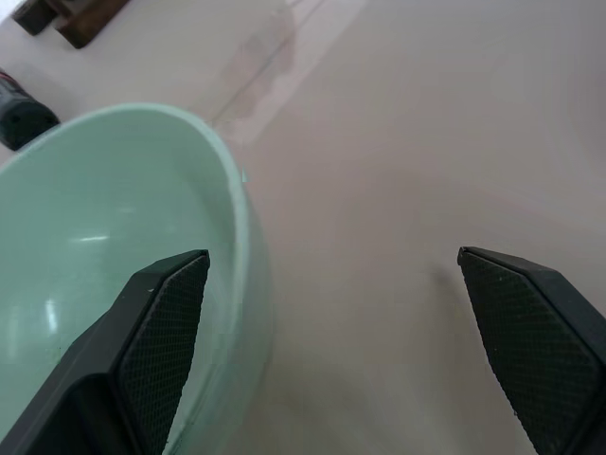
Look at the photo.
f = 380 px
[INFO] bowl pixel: [96, 237]
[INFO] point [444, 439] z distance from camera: 9 centimetres.
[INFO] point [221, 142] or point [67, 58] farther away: Point [67, 58].
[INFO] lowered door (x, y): Not visible.
